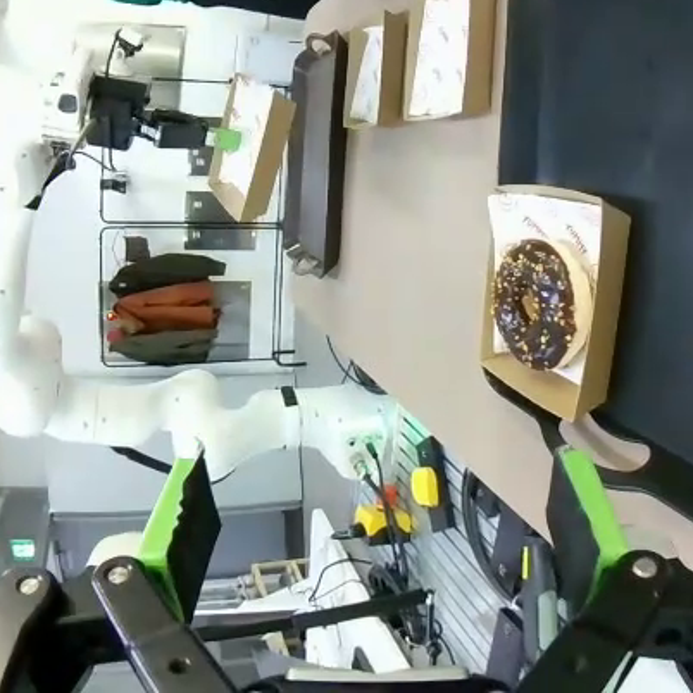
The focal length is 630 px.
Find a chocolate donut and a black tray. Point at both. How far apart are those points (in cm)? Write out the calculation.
Chocolate donut: at (540, 292), depth: about 41.1 cm
Black tray: at (318, 137), depth: about 99.4 cm
Difference across the image: about 32.0 cm
Depth difference = 99.4 - 41.1 = 58.3 cm
Distance = sqrt(difference across the image^2 + depth difference^2) = sqrt(32.0^2 + 58.3^2) = 66.5 cm
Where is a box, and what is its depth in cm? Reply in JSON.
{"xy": [555, 392], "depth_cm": 41.3}
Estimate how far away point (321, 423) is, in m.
1.105
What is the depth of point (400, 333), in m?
0.743
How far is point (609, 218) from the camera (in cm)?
35.9
